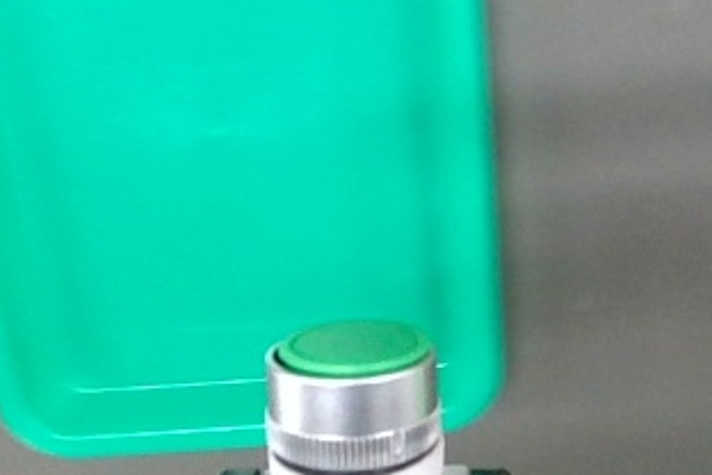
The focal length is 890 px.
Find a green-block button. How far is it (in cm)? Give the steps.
Location: (348, 350)
Edge pixels: (277, 350), (432, 350)
Span in the image = 432 - 277 = 155 px
True span ≈ 2.6 cm
Depth = focal length × true span / span in the image = 890 × 2.6 / 155 = 14.9 cm
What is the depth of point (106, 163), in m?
0.44
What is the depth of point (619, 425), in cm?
49.7
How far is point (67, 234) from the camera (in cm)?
45.5
